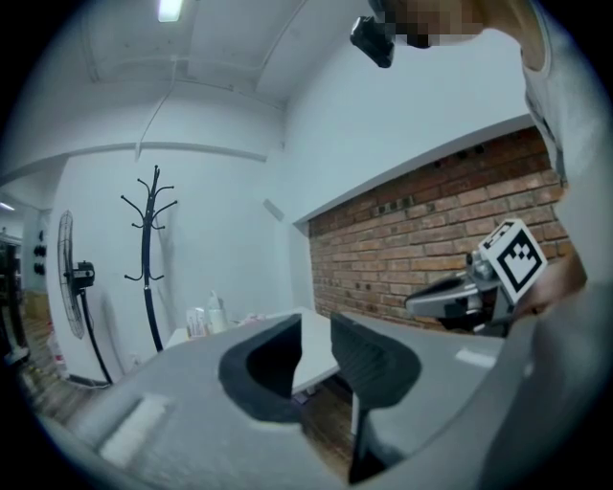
**What's the camera's distance to the point at column 240, row 211?**
Maybe 1094 mm.

**Is it the case that the point at column 382, row 199 is closer to the camera than the point at column 424, row 305? (Y/N)**
N

**Compared to the point at column 420, row 284, how much farther from the lens is the point at column 184, row 206?**
by 352 mm

**Please report the distance between the lens and the point at column 306, row 213.**
Looks like 987 mm.

**How far off is the point at column 227, row 138 from whoever took this picture?**
The point at column 227, row 138 sits about 1015 mm away.

